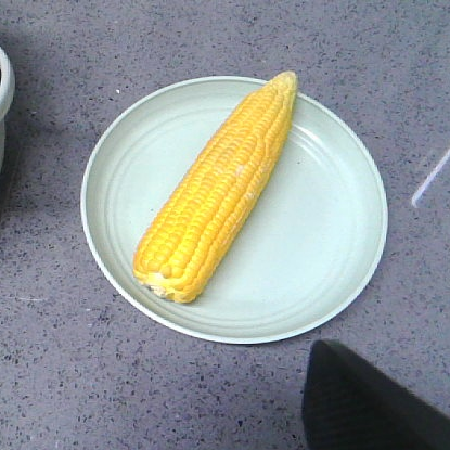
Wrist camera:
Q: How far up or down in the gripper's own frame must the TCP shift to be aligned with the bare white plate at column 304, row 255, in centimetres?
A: Down 6 centimetres.
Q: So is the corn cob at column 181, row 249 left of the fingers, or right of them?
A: Right.
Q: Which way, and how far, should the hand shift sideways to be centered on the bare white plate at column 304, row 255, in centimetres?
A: Right 10 centimetres.
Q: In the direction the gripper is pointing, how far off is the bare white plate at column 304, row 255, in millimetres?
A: 222 millimetres.
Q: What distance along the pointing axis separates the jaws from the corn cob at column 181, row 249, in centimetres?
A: 18 centimetres.
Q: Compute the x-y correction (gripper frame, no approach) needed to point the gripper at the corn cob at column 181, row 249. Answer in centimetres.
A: Right 2 centimetres, then down 4 centimetres.
